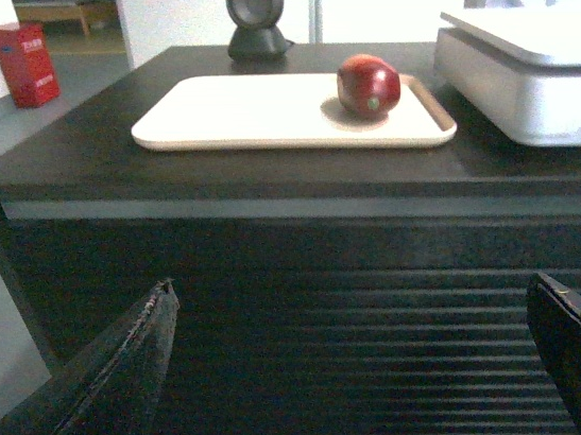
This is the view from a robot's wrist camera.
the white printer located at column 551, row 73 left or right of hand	right
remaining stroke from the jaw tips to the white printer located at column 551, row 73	9.7in
